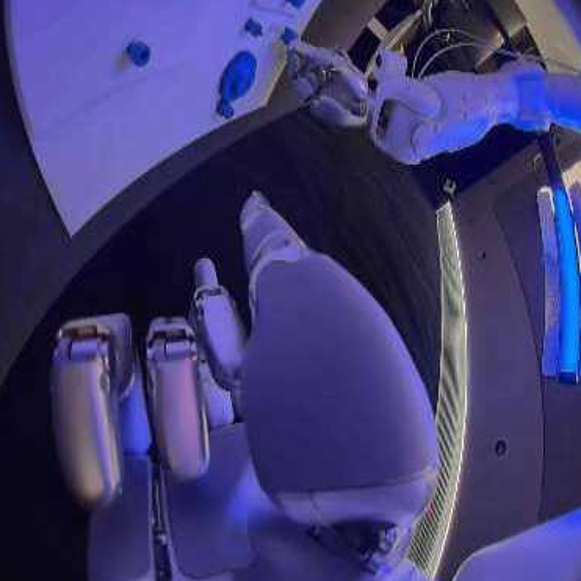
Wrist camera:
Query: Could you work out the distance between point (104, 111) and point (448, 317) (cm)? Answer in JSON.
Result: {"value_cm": 224.4}
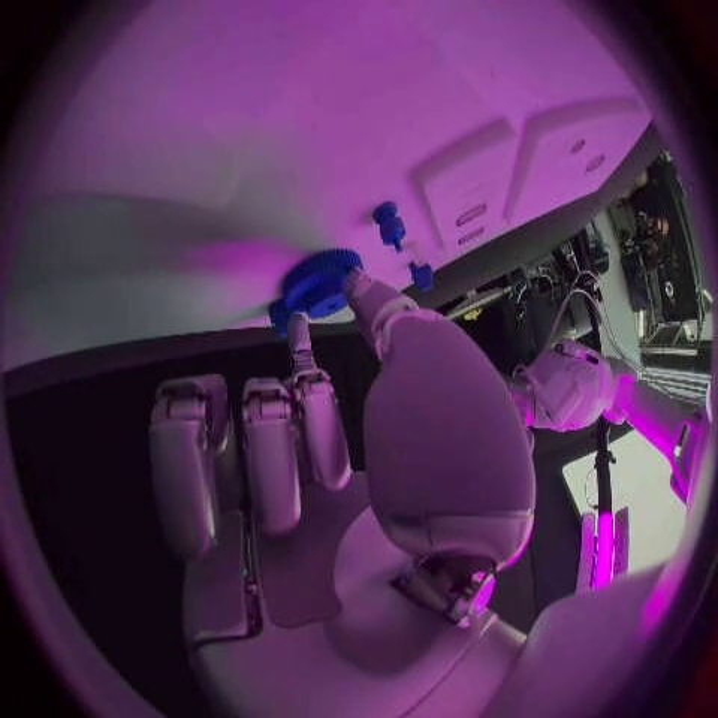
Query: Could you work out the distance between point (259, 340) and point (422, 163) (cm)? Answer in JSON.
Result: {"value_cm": 22.3}
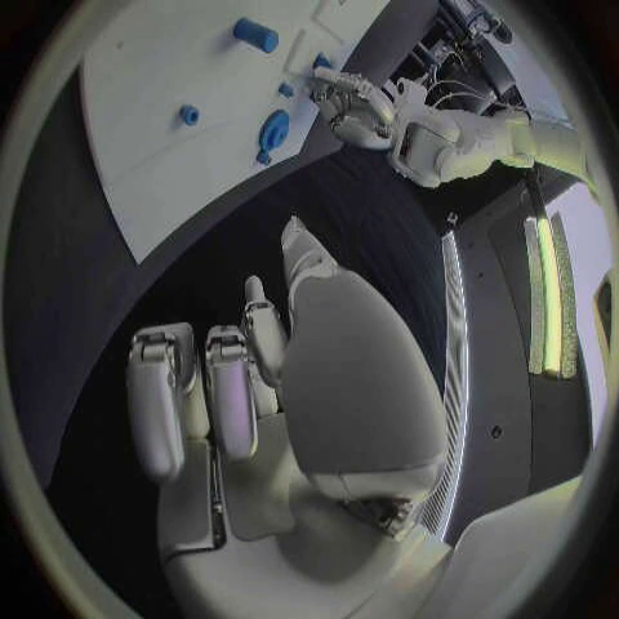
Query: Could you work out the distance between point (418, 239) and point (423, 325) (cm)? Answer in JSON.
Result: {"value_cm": 80.5}
